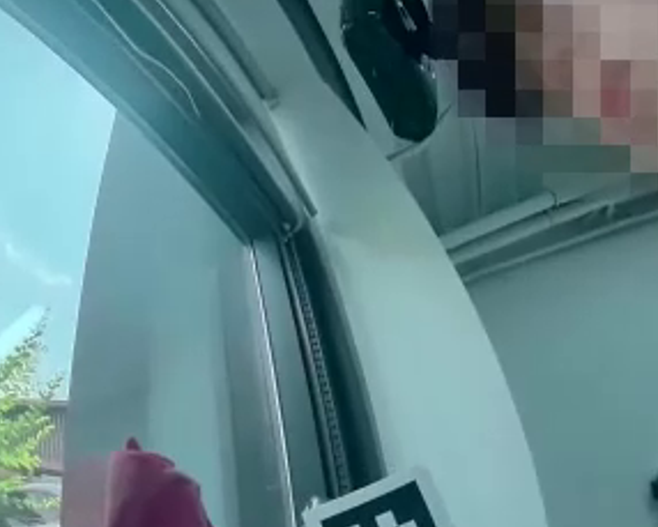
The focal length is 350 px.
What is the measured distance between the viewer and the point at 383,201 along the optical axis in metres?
0.828

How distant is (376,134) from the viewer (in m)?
1.675

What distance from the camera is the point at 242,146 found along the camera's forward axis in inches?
24.54

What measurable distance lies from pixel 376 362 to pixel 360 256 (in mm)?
232

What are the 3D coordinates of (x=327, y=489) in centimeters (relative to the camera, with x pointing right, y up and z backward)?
(1.8, -31.8, -44.5)

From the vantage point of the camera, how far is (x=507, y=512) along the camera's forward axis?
0.429 meters

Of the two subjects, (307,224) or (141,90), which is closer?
(141,90)

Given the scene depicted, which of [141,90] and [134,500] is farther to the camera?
[141,90]

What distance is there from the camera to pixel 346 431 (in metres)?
0.522

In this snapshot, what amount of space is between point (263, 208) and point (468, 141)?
5.757 feet

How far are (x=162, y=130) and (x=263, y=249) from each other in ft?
1.027

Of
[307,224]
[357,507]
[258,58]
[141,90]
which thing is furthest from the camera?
[258,58]

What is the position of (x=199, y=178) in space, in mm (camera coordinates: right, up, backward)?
(-234, 171, -650)

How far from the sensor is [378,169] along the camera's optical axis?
2.918ft

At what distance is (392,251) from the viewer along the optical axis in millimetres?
744

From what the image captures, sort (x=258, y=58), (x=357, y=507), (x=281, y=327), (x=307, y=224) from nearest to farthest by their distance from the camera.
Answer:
(x=357, y=507)
(x=281, y=327)
(x=307, y=224)
(x=258, y=58)

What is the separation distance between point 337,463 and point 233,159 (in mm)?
536

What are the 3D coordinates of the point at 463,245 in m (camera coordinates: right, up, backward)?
(0.768, 0.123, -2.146)

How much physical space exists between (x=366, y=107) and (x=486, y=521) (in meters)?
1.512

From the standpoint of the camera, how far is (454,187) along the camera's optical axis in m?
2.344

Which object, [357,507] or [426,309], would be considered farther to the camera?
[426,309]

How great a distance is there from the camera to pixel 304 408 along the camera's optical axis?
0.528 metres

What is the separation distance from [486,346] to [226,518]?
527mm
